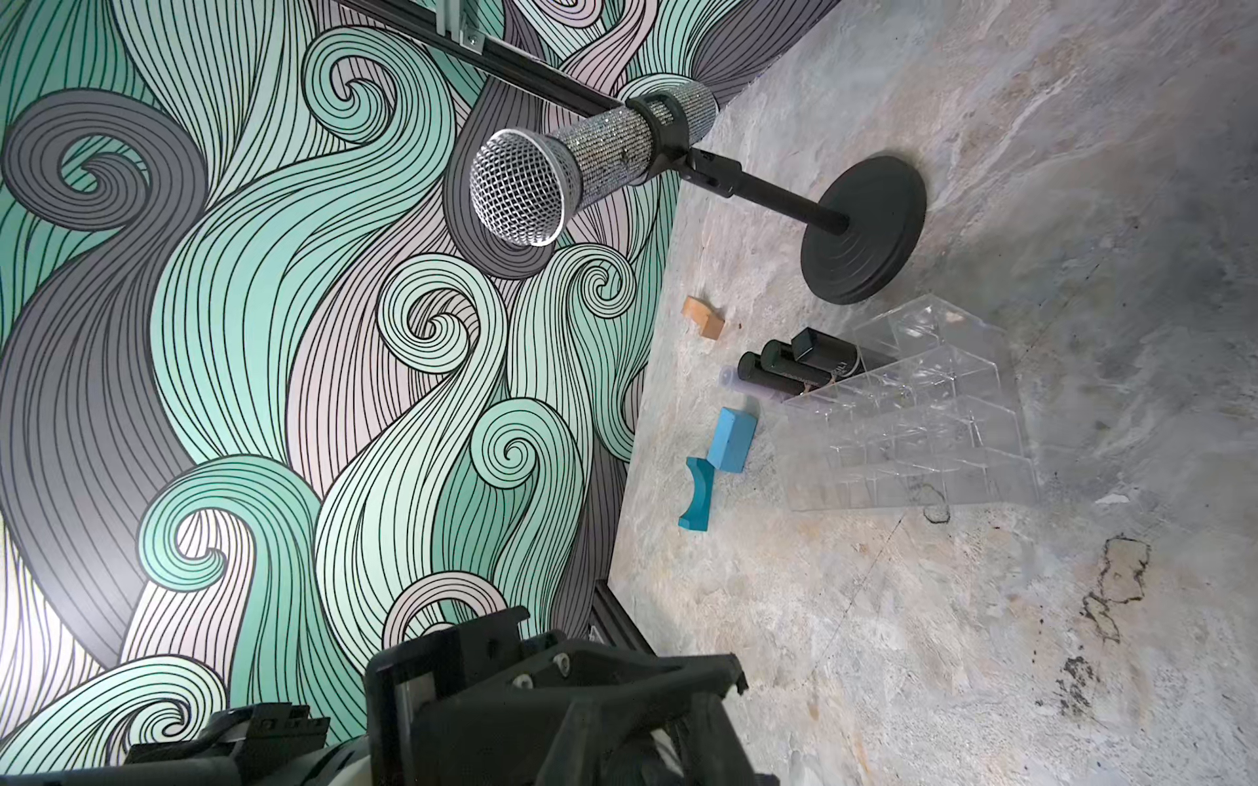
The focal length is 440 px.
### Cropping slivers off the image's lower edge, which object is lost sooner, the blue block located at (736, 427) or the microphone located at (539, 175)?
The blue block.

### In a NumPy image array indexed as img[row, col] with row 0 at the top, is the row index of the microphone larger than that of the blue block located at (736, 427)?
No.

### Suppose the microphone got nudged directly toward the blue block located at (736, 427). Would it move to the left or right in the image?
Right.

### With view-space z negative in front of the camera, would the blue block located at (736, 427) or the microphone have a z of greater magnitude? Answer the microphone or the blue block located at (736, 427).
The blue block.

